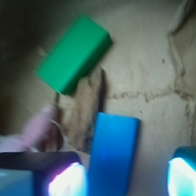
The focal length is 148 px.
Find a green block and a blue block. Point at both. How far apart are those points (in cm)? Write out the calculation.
Green block: at (74, 54), depth ~ 11.3 cm
Blue block: at (112, 157), depth ~ 10.2 cm
Difference across the image ~ 8.2 cm
Depth difference = 11.3 - 10.2 = 1.1 cm
Total distance = sqrt(difference across the image**2 + depth difference**2) = sqrt(8.2**2 + 1.1**2) = 8.3 cm
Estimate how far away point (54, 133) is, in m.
0.118
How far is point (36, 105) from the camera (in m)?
0.135
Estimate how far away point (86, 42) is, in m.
0.112
